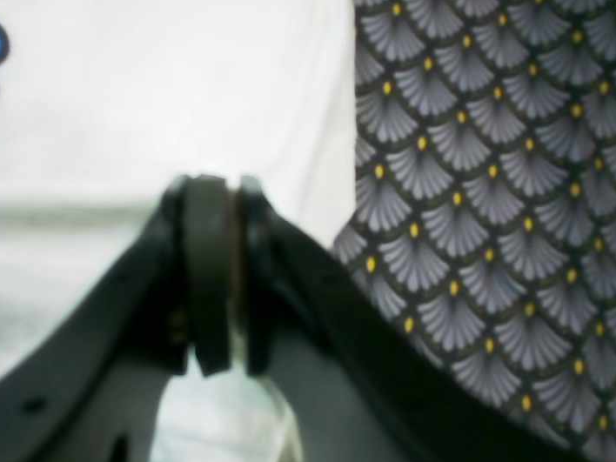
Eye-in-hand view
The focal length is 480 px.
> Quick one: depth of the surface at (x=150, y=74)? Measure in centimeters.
17.4 cm
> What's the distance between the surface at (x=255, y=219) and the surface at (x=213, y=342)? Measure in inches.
1.1 in
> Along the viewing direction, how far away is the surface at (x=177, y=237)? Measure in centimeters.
9.5 cm
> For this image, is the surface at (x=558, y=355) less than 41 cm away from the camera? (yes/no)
yes
